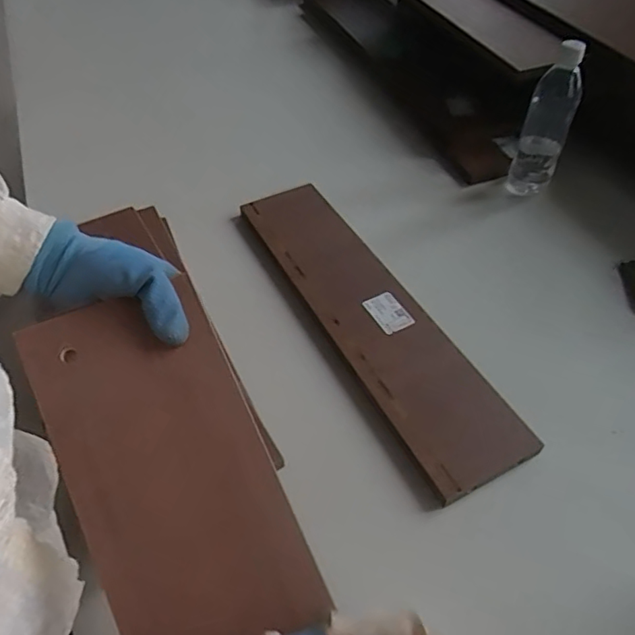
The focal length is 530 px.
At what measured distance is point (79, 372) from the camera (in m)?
0.401

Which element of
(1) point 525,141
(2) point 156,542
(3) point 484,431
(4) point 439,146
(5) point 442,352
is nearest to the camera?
(2) point 156,542

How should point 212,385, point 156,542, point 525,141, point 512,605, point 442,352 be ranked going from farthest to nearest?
point 525,141 → point 442,352 → point 512,605 → point 212,385 → point 156,542

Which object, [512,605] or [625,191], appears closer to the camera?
[512,605]

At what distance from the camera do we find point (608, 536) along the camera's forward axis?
51.7cm

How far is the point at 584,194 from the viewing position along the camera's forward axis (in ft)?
3.133

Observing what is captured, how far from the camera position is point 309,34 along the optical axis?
132.0 centimetres

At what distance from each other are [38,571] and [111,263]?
0.744 feet

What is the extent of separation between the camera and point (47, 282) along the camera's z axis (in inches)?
16.25

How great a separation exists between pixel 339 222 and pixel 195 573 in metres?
0.538

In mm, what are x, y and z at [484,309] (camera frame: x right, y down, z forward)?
(255, -13, 814)

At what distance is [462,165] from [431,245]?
0.176 m

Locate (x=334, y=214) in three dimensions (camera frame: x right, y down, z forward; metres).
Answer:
(0.026, -0.154, 0.800)

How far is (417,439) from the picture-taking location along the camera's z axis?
0.559 metres

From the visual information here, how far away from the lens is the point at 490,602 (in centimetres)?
49.1

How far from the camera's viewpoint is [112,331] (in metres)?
0.411

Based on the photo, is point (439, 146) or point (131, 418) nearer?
point (131, 418)

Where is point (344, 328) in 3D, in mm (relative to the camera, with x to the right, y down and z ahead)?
(33, 14, 655)

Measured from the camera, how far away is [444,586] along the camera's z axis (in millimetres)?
501

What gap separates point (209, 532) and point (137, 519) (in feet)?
0.171

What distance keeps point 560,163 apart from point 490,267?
0.294 meters

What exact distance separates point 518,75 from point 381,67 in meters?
0.360
